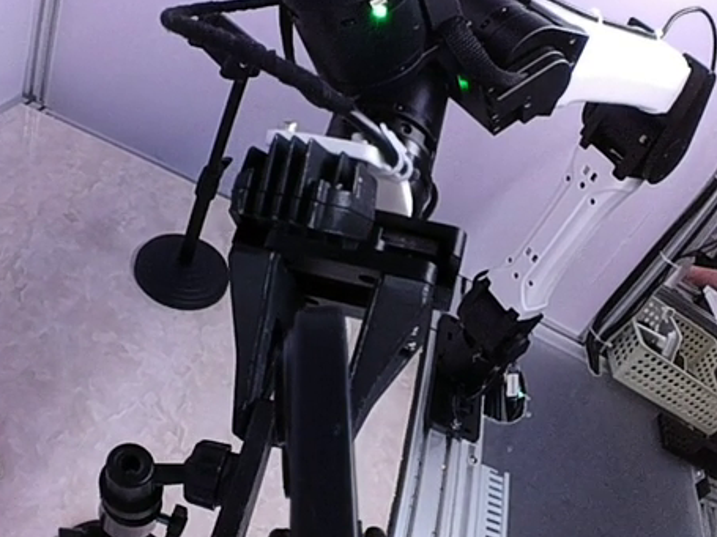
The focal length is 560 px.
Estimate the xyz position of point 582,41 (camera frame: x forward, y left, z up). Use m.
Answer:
(0.274, -0.125, 0.124)

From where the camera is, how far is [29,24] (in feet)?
2.303

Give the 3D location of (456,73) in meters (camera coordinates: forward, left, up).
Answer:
(0.248, -0.046, 0.091)

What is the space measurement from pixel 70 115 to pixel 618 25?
2.738 ft

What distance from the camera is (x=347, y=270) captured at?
0.723ft

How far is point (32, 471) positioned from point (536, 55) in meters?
0.469

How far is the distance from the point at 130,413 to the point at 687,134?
0.563m

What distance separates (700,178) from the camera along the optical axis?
0.694m

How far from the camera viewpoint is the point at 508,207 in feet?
2.624

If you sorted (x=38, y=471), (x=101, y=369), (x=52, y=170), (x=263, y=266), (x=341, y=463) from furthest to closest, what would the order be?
(x=52, y=170) → (x=101, y=369) → (x=38, y=471) → (x=263, y=266) → (x=341, y=463)

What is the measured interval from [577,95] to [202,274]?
0.455m

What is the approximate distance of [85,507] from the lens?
386 mm

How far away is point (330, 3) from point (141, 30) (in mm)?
664

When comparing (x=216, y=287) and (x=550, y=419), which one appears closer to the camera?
(x=216, y=287)

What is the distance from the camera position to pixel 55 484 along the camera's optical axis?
38.8 cm

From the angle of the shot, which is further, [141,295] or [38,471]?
[141,295]

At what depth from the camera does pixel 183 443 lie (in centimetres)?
47.3

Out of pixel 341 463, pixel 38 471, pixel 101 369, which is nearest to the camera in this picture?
pixel 341 463

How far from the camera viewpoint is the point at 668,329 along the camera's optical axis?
84.9 centimetres

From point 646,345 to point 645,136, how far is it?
1.766 ft

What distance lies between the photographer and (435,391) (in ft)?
2.134

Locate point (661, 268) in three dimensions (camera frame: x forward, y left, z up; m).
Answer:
(0.762, -0.460, 0.001)

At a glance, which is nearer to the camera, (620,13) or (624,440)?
(620,13)
